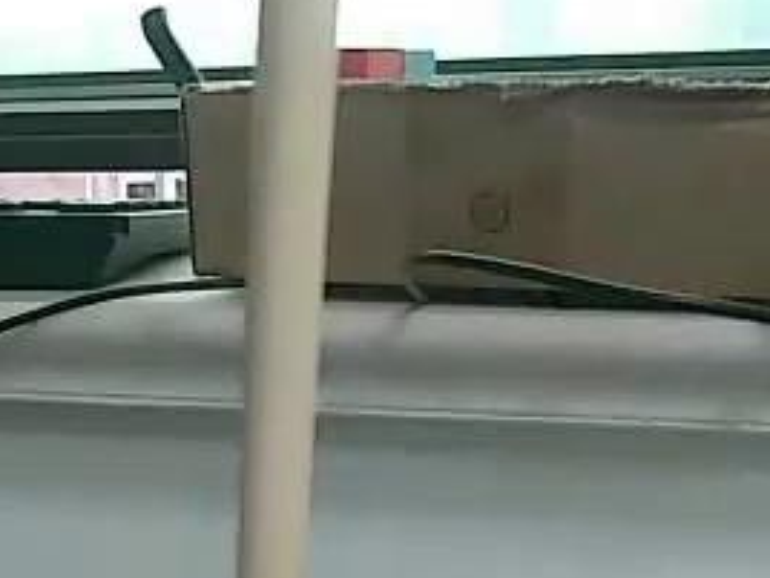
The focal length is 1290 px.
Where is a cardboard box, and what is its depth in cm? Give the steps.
Pixel: (573, 194)
Edges: (642, 79), (642, 283)
Span in pixels = 283 − 79 = 204 px
Real span ≈ 4.9 cm
Depth = focal length × real span ÷ span in pixels = 1290 × 4.9 ÷ 204 = 31.0 cm
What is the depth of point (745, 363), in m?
0.31
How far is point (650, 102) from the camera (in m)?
0.31
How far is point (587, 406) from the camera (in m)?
0.33
